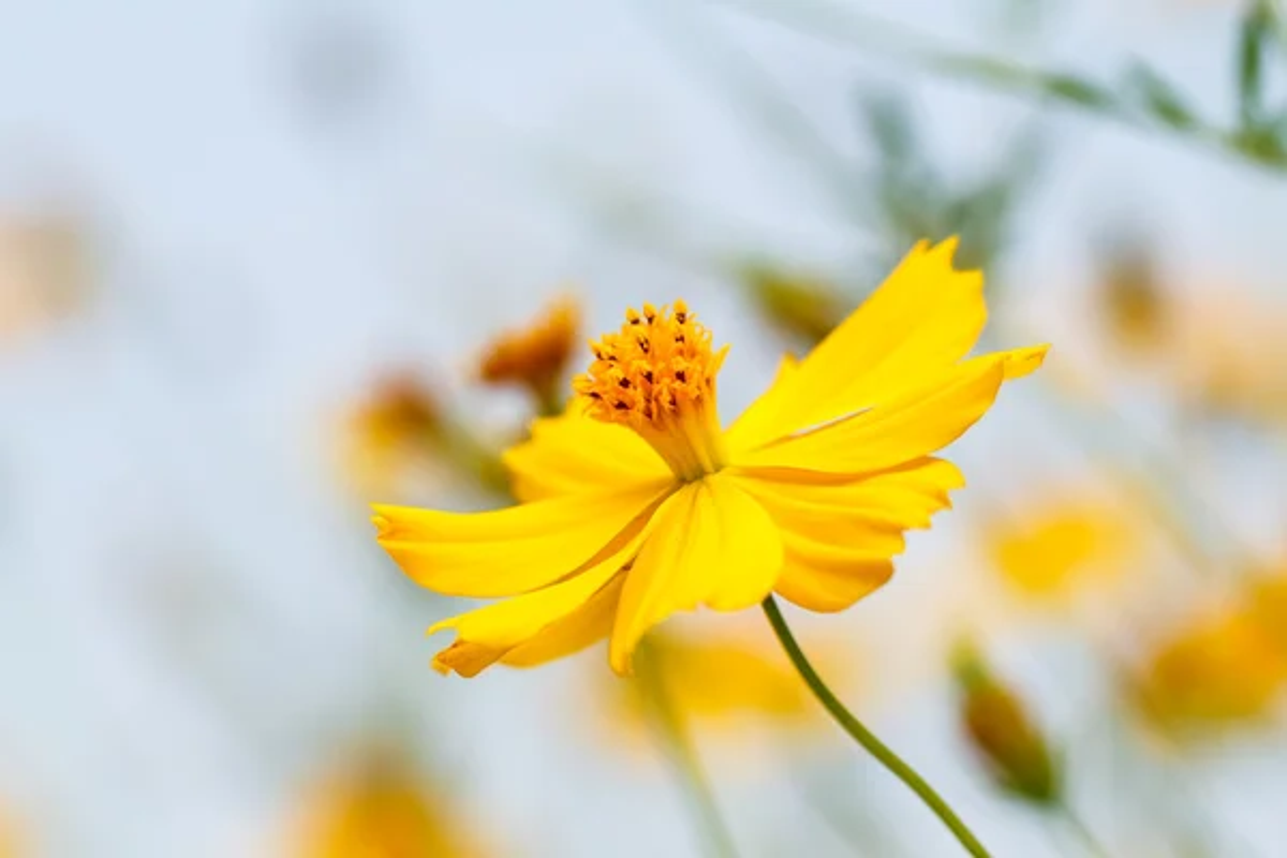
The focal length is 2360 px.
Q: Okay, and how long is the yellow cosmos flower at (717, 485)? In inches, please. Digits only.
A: 2.1
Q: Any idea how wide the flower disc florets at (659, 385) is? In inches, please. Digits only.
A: 0.5
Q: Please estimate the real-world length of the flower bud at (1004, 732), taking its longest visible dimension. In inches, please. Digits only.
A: 0.6
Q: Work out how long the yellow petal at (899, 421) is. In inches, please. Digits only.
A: 1.0
